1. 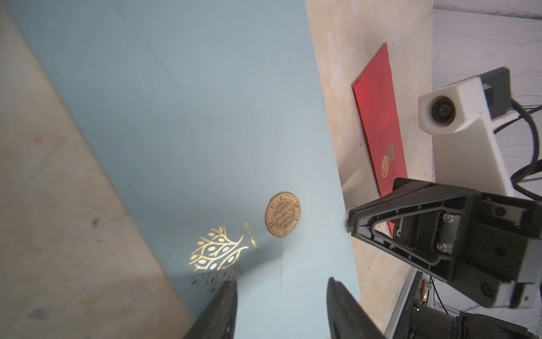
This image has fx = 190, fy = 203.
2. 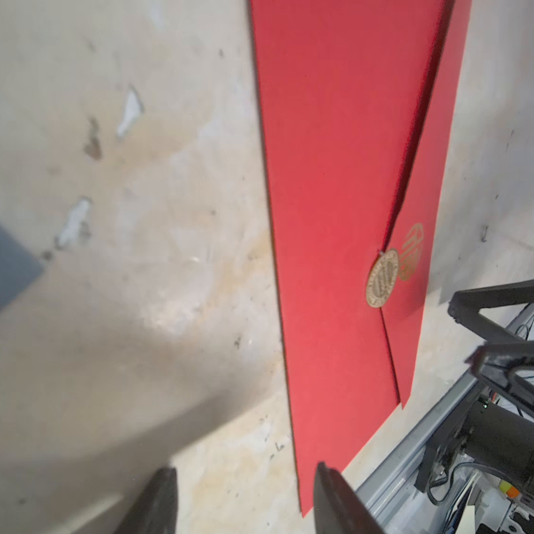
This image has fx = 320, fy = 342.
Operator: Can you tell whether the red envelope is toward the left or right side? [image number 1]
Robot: right
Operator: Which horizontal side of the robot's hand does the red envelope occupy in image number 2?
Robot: right
